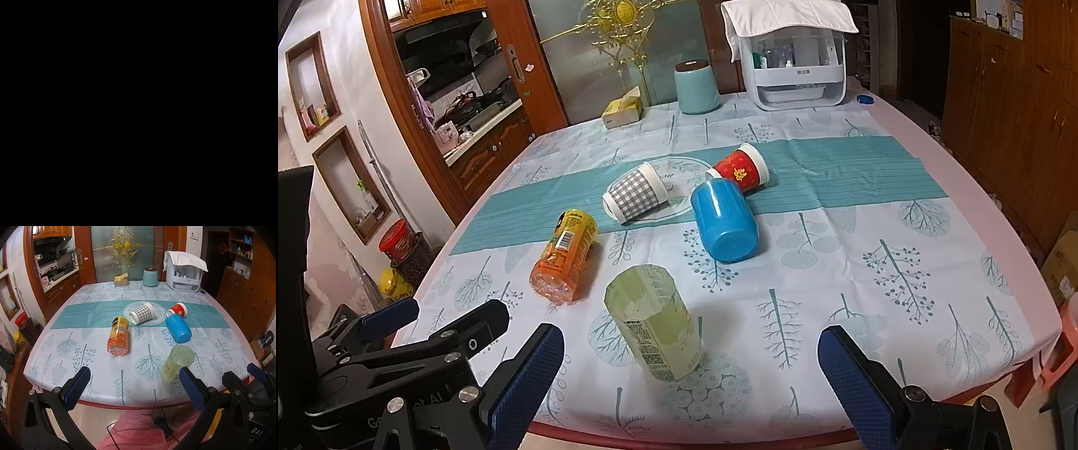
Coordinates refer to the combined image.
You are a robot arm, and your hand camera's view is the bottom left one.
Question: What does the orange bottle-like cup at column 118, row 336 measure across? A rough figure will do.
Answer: 6 cm

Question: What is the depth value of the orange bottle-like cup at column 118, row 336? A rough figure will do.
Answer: 31 cm

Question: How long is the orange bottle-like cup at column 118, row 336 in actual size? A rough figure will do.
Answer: 14 cm

